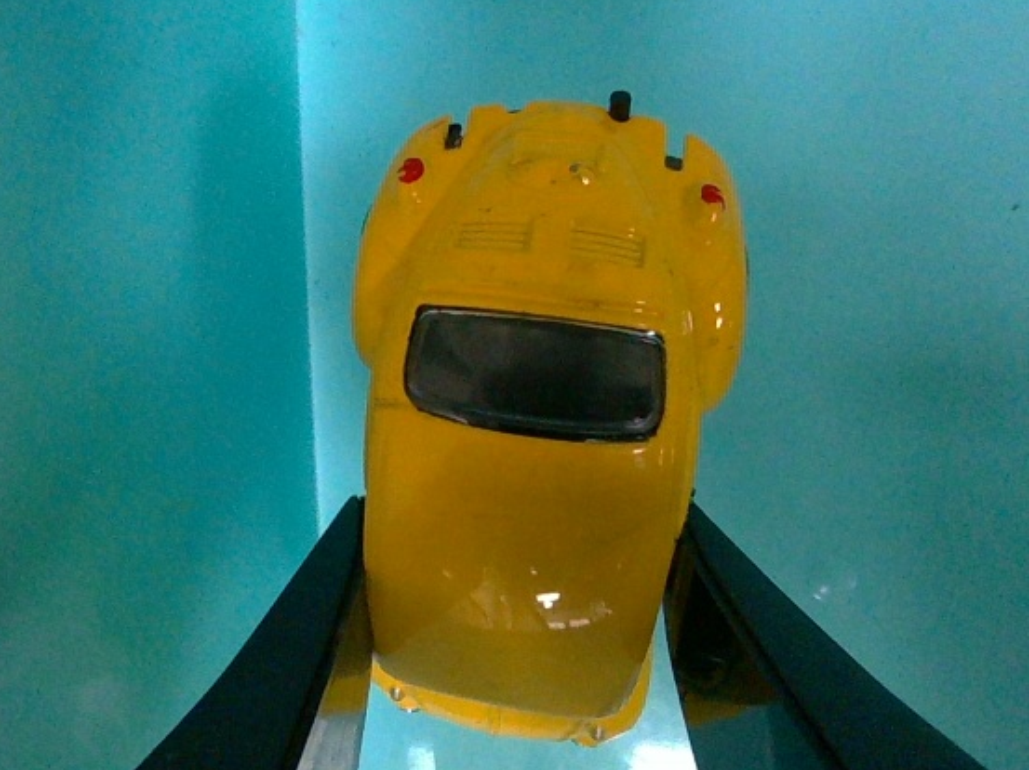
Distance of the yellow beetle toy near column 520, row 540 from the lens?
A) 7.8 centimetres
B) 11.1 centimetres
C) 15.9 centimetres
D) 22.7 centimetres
A
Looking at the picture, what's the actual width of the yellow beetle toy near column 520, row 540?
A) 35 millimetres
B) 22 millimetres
A
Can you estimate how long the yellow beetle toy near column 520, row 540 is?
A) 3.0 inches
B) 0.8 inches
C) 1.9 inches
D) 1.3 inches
A
